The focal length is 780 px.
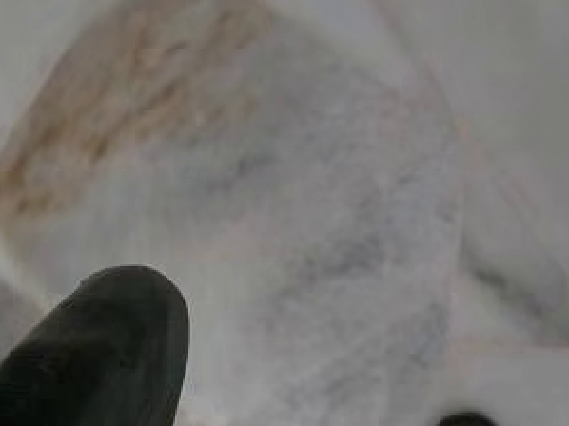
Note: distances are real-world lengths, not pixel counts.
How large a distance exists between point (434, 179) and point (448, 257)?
65 millimetres

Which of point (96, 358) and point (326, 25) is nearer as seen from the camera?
point (96, 358)

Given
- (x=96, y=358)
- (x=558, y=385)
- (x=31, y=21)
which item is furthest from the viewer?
(x=31, y=21)

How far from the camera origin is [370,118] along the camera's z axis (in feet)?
2.115

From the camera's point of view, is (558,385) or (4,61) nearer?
(558,385)

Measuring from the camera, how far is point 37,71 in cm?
69.8

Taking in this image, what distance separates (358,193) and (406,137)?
6.0 cm

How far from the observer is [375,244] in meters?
0.633

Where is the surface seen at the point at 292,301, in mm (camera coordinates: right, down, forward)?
(8, 74, 640)

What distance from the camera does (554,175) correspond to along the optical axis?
0.616 meters

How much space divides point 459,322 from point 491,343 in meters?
0.031

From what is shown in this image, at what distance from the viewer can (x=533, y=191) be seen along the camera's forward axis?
61.7 cm

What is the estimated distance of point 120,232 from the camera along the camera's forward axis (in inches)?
26.42

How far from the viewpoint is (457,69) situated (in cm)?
63.7

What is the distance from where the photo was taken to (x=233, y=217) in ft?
2.151

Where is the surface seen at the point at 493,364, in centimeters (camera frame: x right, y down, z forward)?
(17.0, 12.4, 60.8)

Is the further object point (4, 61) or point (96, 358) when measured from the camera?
point (4, 61)

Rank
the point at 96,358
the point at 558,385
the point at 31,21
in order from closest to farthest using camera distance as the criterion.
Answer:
the point at 96,358
the point at 558,385
the point at 31,21

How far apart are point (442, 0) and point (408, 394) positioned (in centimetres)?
32.7

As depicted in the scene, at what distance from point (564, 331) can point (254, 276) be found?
10.18 inches

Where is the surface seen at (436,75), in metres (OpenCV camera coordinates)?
(0.127, -0.114, 0.639)

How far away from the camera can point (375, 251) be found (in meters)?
0.633

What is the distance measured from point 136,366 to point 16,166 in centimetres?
64.9
